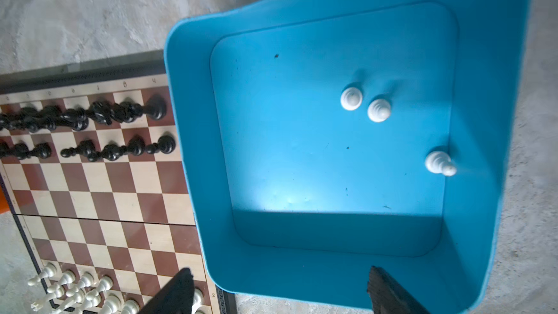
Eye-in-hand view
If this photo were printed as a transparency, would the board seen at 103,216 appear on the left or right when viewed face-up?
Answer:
left
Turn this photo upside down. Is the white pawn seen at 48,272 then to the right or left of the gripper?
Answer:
right
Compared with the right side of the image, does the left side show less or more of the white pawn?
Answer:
more
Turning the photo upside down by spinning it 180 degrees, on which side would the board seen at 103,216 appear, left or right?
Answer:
right
